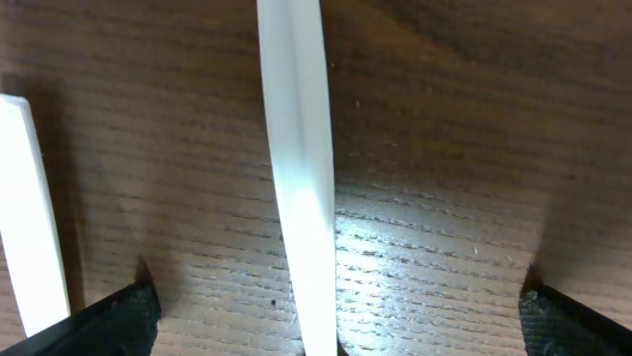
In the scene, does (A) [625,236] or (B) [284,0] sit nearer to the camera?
(B) [284,0]

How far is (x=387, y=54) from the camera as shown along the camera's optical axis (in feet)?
0.225

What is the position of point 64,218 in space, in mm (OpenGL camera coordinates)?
(-56, -9, -88)

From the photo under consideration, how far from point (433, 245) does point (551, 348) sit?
3.2cm

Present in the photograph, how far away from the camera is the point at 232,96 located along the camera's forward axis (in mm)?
74

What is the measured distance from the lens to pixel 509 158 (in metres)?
0.077

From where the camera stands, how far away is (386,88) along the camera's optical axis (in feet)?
0.234

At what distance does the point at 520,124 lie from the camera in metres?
0.073

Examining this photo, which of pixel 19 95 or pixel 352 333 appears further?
pixel 352 333

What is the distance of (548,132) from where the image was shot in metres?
0.074

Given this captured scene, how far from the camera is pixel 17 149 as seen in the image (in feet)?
0.248

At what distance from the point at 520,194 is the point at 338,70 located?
47 millimetres

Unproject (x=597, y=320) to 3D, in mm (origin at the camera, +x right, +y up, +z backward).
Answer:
(53, -27, -70)

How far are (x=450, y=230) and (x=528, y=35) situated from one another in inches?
1.66

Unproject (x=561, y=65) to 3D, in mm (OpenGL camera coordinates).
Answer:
(45, 21, -68)

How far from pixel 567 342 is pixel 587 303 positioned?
0.025 meters

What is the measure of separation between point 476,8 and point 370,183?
0.124ft

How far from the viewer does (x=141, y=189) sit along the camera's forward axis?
0.084m

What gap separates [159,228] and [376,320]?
57 mm

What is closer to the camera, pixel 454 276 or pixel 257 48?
pixel 257 48

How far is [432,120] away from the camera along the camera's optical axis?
0.074 metres
